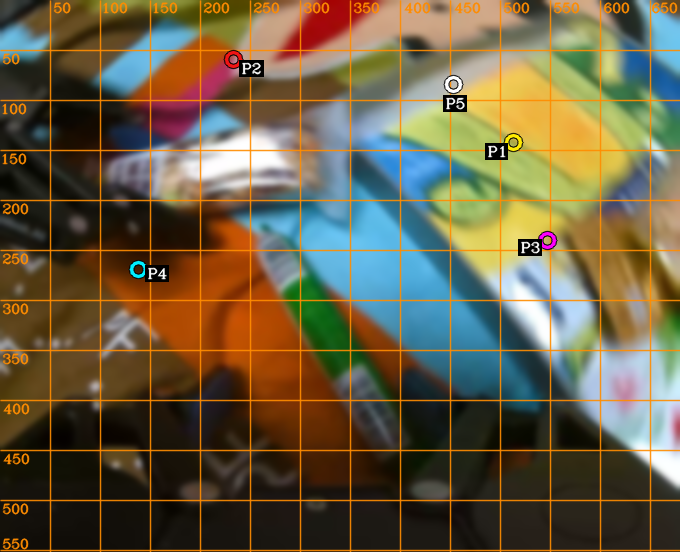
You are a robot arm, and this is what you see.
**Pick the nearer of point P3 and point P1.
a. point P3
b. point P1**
a. point P3

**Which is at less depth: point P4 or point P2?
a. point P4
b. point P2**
a. point P4

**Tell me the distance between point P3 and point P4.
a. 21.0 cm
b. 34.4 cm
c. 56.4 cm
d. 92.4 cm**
a. 21.0 cm

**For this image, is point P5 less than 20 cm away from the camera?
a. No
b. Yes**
a. No

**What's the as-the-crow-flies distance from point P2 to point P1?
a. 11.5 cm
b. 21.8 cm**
b. 21.8 cm

